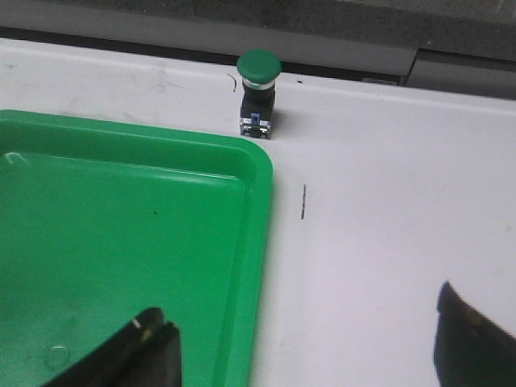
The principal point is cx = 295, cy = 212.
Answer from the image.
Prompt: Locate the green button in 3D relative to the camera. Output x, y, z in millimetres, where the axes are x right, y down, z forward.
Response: (-30, -123, 391)

